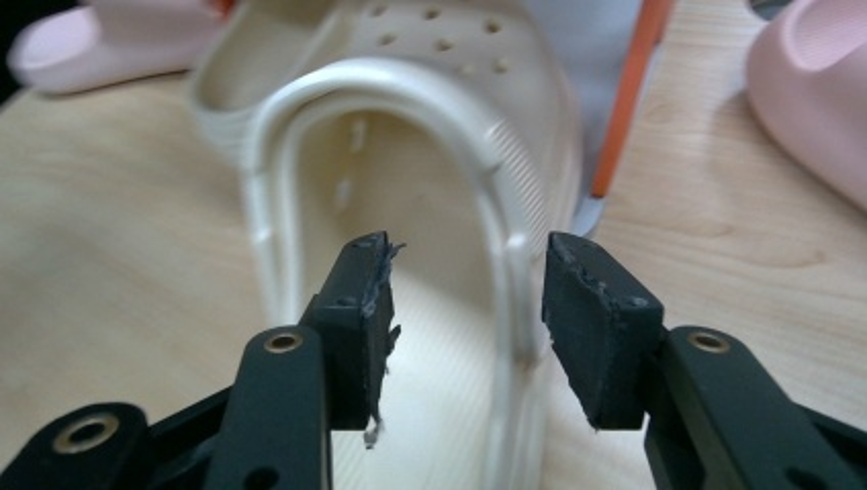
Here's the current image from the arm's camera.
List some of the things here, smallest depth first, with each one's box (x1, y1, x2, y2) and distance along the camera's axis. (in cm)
1. pink clog shoe: [746, 0, 867, 210], 18.1 cm
2. pink clog shoe: [8, 0, 223, 94], 34.2 cm

